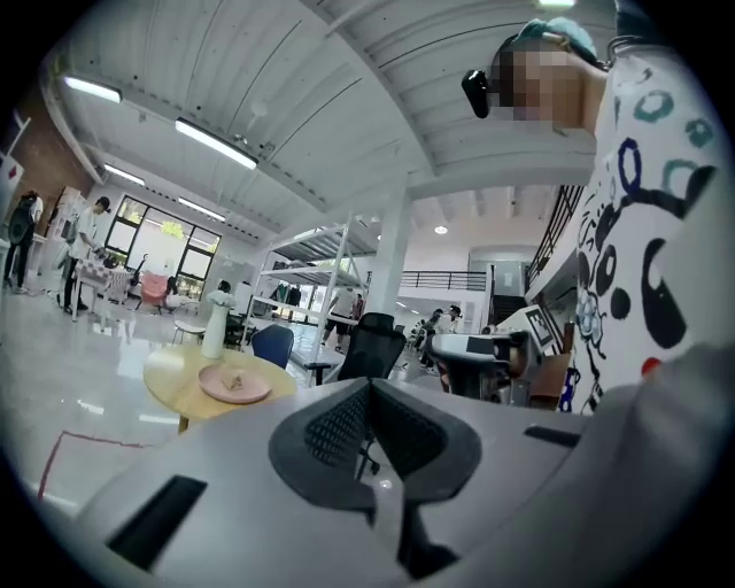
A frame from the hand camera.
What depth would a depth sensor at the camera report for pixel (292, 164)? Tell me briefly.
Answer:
Around 2.07 m.
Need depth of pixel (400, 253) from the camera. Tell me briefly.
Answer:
Depth: 1.79 m.
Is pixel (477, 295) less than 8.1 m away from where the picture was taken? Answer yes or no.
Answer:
yes
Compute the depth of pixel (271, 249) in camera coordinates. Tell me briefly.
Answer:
Approximately 2.67 m.
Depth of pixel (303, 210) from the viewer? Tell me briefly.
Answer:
Looks like 3.27 m.
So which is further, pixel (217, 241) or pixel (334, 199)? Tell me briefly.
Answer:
I'd go with pixel (217, 241).
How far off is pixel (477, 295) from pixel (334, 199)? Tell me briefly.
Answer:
Straight line: 5.91 m.
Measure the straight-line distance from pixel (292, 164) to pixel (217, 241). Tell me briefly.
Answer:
4.18 m or so.
